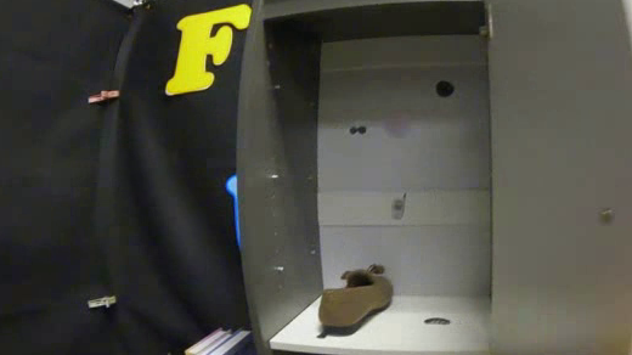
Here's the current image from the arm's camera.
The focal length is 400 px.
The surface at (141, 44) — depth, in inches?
47.0 inches.
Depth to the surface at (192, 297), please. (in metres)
1.086 metres.
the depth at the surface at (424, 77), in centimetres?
74.0 centimetres.
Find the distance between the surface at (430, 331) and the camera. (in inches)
21.3 inches.
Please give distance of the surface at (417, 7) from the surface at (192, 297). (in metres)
1.007 metres.
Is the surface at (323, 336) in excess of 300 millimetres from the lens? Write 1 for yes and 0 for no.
1
